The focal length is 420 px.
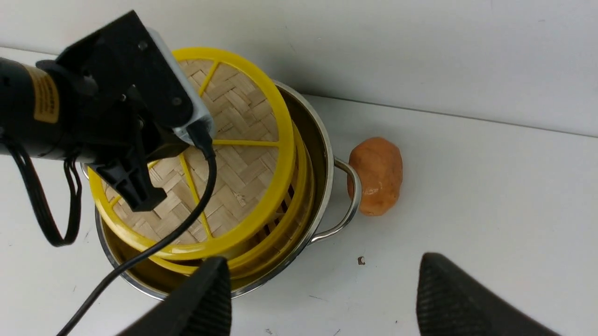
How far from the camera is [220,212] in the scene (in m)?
0.420

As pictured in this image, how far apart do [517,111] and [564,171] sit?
0.081 metres

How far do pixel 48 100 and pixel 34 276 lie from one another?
40.1 cm

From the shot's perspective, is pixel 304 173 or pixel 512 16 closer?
pixel 512 16

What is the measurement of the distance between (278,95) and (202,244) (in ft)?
0.538

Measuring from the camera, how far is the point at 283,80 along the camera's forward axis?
565 millimetres

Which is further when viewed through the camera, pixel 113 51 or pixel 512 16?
pixel 512 16

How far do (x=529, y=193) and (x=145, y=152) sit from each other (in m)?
0.392

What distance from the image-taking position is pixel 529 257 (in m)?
0.439

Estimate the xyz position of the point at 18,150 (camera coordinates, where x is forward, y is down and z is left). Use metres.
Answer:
(0.234, -0.014, 0.159)

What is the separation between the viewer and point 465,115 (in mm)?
516

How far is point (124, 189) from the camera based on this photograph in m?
0.320

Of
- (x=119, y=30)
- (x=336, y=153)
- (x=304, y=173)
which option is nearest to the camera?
(x=119, y=30)

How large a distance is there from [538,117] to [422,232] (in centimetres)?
18.4

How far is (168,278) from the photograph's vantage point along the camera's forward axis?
0.444 metres

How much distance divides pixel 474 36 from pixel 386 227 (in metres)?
0.217

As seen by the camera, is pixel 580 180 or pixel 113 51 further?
pixel 580 180

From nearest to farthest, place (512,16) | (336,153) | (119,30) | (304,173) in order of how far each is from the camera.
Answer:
(119,30)
(512,16)
(304,173)
(336,153)

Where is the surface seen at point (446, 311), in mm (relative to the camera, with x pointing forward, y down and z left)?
(96, 31, -31)

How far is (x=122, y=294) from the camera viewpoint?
0.515 m

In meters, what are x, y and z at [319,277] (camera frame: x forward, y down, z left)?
(0.475, 0.114, -0.013)

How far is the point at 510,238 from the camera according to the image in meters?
0.450

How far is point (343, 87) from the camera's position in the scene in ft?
1.760
